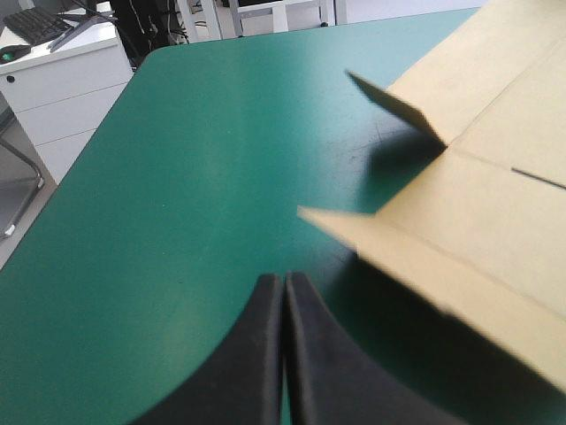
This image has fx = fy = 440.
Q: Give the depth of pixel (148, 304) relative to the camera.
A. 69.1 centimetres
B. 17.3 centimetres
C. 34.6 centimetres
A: C
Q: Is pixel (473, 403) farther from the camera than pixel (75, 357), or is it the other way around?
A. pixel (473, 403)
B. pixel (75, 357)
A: B
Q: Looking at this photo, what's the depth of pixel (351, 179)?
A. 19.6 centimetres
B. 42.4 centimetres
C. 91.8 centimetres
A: B
